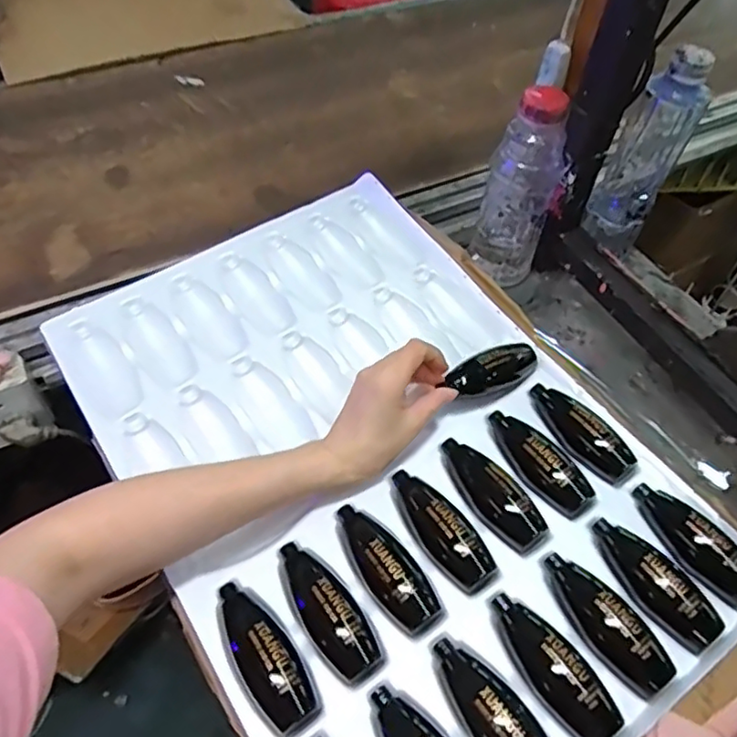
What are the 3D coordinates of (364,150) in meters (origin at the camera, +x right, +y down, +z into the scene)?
(-0.006, -0.301, 0.870)

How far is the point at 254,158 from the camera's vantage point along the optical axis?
83.2 centimetres

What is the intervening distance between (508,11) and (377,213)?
73.3cm

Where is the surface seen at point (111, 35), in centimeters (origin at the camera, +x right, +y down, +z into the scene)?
(-50.8, -66.0, 124.5)

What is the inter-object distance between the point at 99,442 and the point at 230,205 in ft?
1.288

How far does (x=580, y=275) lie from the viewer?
623 mm

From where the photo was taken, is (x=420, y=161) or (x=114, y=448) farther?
(x=420, y=161)

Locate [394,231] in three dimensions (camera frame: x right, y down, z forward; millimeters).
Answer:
(27, -144, 658)

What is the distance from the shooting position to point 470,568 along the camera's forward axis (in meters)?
0.478

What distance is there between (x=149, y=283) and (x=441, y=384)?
303 mm

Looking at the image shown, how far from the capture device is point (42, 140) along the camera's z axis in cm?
84.6

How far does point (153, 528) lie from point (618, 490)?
352 millimetres

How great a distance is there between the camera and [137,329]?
0.586m

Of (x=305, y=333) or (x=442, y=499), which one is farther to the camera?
(x=305, y=333)

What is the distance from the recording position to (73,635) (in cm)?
105.8

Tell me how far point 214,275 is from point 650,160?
42.7cm

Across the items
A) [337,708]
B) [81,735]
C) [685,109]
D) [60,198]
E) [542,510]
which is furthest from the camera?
[81,735]

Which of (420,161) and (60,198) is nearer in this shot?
(60,198)

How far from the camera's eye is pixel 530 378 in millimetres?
562

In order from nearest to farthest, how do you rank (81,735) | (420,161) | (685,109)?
(685,109)
(420,161)
(81,735)

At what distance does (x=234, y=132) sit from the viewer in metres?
0.856

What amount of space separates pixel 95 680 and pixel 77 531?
1.001m

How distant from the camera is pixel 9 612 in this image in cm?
29.4
